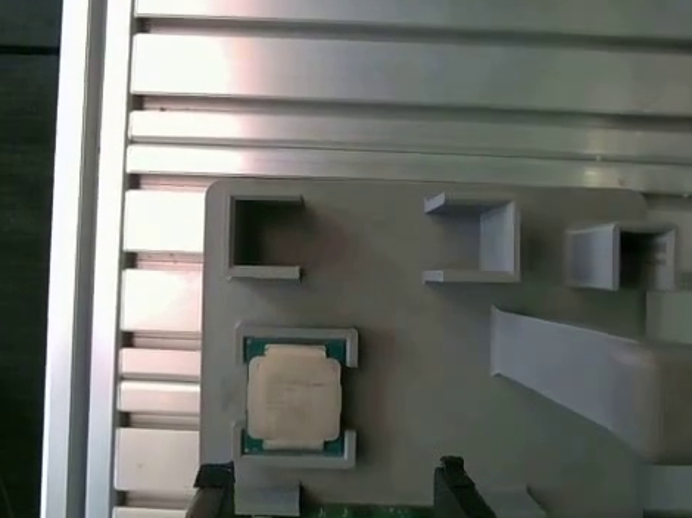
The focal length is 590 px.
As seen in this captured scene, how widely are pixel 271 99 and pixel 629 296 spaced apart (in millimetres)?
203

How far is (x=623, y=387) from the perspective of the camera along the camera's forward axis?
0.162m

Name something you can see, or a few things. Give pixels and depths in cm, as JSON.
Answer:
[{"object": "holder", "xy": [473, 277], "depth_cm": 25.3}, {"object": "cpu", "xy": [295, 390], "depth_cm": 27.0}, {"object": "worktop", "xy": [418, 72], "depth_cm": 29.8}]

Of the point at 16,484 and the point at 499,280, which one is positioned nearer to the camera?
the point at 499,280

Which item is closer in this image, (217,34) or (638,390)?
(638,390)

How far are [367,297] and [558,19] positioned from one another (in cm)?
17.2

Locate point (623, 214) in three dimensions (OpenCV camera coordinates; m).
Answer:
(0.136, -0.022, 0.298)

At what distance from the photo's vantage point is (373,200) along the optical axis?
0.289 metres

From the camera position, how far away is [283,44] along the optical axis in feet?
0.960

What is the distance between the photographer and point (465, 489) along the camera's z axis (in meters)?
0.136

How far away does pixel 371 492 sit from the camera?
0.287 m

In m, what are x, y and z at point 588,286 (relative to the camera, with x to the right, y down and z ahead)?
(0.110, 0.012, 0.276)

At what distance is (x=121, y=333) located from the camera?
0.288 m

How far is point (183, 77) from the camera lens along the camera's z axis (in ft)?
0.948

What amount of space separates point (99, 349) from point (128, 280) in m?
0.038

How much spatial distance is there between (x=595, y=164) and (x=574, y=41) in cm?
6.4

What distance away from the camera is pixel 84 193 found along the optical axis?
0.285 m
